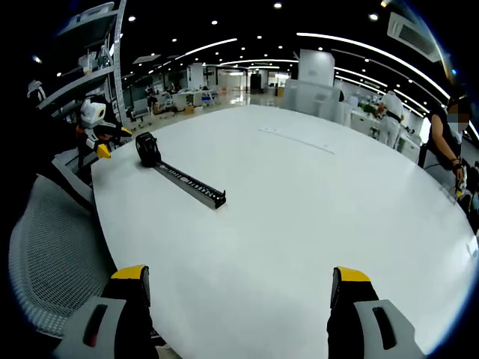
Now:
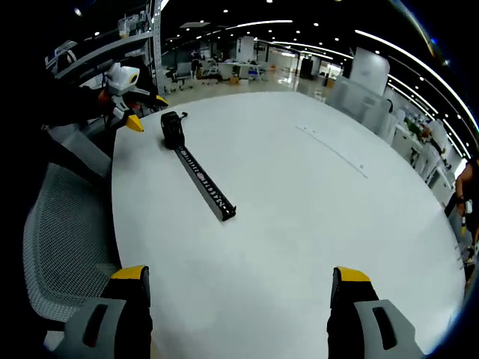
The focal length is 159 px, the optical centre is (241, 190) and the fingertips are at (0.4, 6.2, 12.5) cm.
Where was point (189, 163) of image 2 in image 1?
[170, 172]
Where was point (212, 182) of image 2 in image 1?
[197, 180]
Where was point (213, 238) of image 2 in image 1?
[207, 227]
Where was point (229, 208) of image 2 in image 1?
[218, 195]
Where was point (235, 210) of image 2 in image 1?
[224, 196]
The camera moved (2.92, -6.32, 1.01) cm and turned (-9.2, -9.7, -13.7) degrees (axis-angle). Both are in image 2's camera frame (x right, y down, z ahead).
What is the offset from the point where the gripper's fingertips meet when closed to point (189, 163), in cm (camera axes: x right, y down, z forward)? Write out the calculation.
Match in image 1: (170, 172)
Lens distortion: small
Without the rotation = (170, 172) rotated by (9.2, 9.7, 13.7) degrees = (207, 134)
Parallax in y = 134 - 163 = -29 px
Pixels from centre = 134 - 190 = -56 px
Depth = (focal length * move down - pixels from centre * move ahead) / parallax = (159 * (-6.32) - (-56) * 1.01) / (-29) = (-1004.88 - (-56.56)) / (-29) = -948.32 / (-29) = 32.7 cm
Right of the camera ~ -11.2 cm
Down from the camera ~ -5.9 cm
Offset = (right, down, depth) - fingertips = (-11.2, -5.9, 32.7) - (0.4, 6.2, 12.5) = (-11.6, -12.1, 20.2) cm
Would the fingertips close on that exact spot? no
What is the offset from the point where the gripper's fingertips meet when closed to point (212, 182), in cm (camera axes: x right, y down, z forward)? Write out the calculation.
Match in image 1: (197, 180)
Lens distortion: small
Without the rotation = (197, 180) rotated by (9.2, 9.7, 13.7) degrees = (231, 148)
Parallax in y = 148 - 182 = -34 px
Pixels from centre = 148 - 190 = -42 px
Depth = (focal length * move down - pixels from centre * move ahead) / parallax = (159 * (-6.32) - (-42) * 1.01) / (-34) = (-1004.88 - (-42.42)) / (-34) = -962.46 / (-34) = 28.3 cm
Right of the camera ~ -5.1 cm
Down from the camera ~ -1.6 cm
Offset = (right, down, depth) - fingertips = (-5.1, -1.6, 28.3) - (0.4, 6.2, 12.5) = (-5.5, -7.8, 15.8) cm
Would the fingertips close on that exact spot? no
